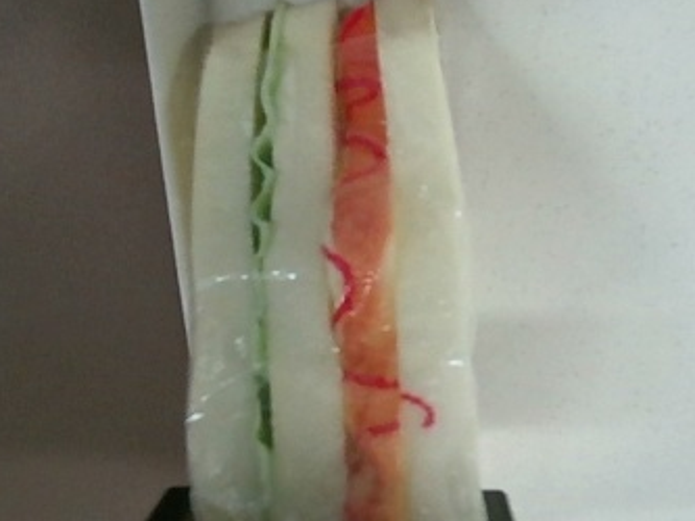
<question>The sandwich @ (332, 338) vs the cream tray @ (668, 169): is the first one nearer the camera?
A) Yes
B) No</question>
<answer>A</answer>
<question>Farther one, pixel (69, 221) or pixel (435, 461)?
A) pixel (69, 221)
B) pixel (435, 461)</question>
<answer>A</answer>
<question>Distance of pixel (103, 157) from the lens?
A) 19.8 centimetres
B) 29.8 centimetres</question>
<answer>A</answer>
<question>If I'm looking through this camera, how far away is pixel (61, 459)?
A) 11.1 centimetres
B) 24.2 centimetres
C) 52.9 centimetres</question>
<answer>B</answer>
